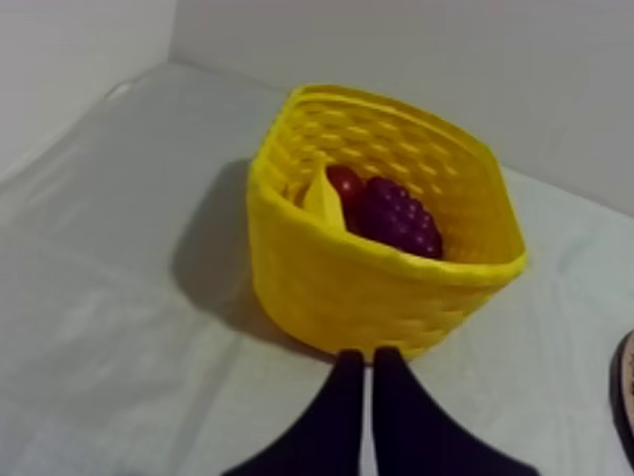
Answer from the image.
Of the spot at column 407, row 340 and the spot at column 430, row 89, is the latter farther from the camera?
yes
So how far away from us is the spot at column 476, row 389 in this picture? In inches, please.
I'd estimate 14.5 inches.
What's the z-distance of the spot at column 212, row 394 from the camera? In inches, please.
Maybe 12.2 inches.
